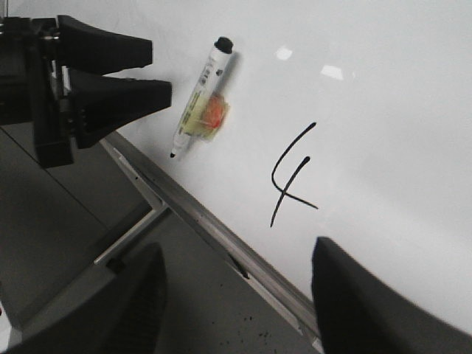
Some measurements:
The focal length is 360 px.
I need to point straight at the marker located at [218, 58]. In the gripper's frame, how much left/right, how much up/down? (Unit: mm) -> 14mm to the left, 52mm up
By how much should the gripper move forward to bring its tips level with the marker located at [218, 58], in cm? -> 21.2cm
